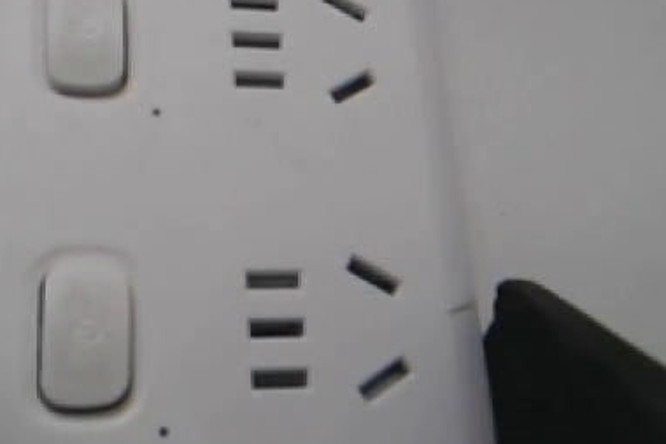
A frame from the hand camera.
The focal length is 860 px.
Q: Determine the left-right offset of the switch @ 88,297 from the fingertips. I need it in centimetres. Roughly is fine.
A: 2 centimetres left
